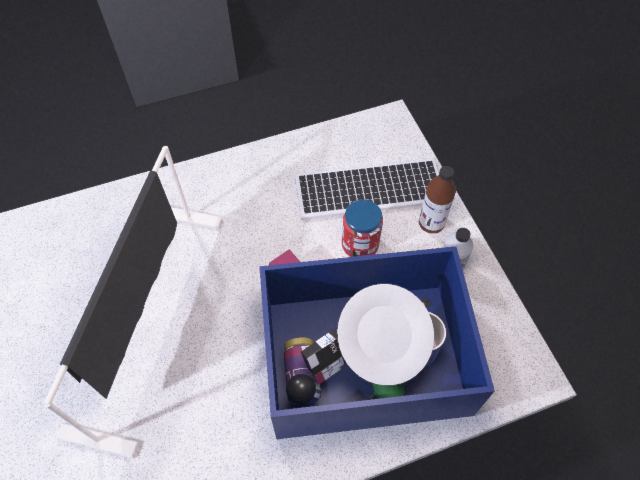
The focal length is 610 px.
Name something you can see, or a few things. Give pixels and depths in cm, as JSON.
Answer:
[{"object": "jar", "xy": [361, 228], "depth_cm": 131.0}, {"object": "plate", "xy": [385, 334], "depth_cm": 119.7}]

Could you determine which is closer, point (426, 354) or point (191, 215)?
point (426, 354)

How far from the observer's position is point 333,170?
153.2cm

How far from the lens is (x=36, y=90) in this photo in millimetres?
2731

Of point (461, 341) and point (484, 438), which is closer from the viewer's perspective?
point (461, 341)

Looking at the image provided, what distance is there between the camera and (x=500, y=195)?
2.446 metres

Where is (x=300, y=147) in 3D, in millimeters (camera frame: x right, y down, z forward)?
(-51, -240, 1587)

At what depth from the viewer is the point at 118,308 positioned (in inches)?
45.48

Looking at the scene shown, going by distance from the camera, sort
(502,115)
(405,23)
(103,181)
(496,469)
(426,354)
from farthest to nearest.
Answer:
(405,23) > (502,115) > (103,181) > (496,469) > (426,354)

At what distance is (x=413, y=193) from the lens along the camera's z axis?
4.899 ft

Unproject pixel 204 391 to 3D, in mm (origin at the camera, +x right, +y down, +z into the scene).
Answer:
(-238, 312, 1261)

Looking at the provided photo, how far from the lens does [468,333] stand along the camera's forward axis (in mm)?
1181

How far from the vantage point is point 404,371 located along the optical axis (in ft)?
3.875

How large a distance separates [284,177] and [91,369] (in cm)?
67.2

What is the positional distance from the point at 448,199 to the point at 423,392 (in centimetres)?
41.4

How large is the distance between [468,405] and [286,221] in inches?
23.53

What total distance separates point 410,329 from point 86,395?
0.675m

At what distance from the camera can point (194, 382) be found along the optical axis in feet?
4.169
